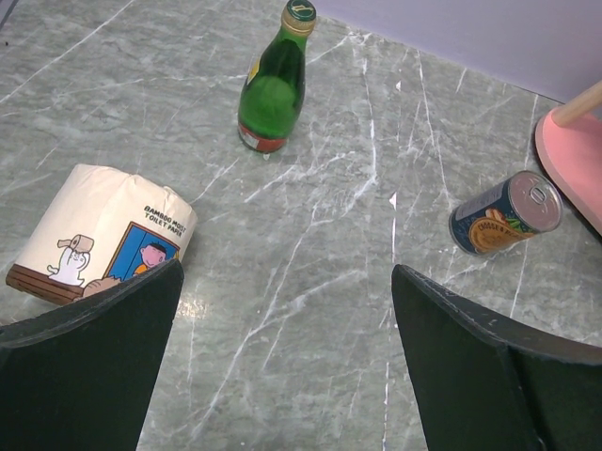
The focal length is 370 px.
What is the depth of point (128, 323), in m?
0.10
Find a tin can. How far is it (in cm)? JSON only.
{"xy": [521, 207], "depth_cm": 40.3}
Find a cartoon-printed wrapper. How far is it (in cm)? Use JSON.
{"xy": [111, 225], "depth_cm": 27.7}
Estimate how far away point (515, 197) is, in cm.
40.5
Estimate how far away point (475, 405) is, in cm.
7.8
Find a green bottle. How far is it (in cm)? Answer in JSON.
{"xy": [273, 94], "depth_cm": 36.4}
